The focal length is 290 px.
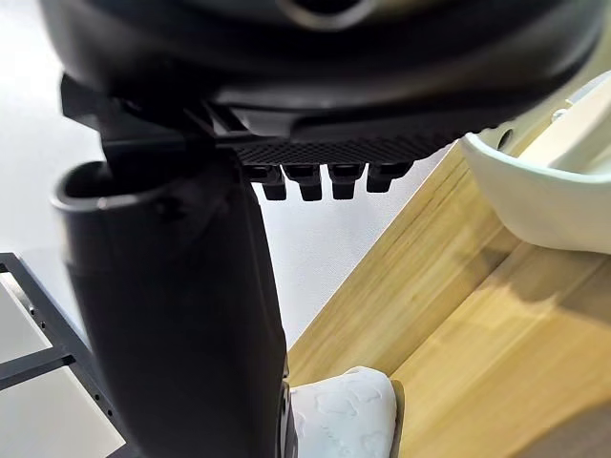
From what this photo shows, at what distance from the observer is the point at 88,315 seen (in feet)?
0.156

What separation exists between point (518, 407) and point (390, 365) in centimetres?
8.7

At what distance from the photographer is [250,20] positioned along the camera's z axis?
3.9cm

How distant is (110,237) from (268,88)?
0.034m

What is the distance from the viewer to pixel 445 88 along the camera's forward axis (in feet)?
0.157

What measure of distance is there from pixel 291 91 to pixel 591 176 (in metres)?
0.087

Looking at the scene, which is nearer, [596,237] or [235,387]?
[235,387]

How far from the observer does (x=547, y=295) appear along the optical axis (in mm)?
127

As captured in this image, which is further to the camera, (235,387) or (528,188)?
(528,188)

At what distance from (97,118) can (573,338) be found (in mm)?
153

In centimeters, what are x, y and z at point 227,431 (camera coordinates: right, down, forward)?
(-1.8, 4.2, 6.1)

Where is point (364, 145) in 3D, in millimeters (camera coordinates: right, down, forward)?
(12, -21, 65)

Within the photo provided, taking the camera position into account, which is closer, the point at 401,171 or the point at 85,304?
the point at 85,304

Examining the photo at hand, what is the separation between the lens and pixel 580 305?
0.109 meters

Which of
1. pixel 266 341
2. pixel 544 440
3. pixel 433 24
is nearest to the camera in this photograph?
pixel 433 24

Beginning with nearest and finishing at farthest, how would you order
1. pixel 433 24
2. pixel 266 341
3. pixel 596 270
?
pixel 433 24
pixel 266 341
pixel 596 270

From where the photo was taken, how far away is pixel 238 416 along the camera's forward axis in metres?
0.061

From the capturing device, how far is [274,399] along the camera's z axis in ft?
0.220

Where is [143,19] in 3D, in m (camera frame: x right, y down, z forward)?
(-0.022, -0.028, 0.037)

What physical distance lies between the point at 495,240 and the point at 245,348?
15.2 cm

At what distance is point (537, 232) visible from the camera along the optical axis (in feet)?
0.367

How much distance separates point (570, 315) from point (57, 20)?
0.550 ft

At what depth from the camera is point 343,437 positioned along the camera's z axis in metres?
0.124
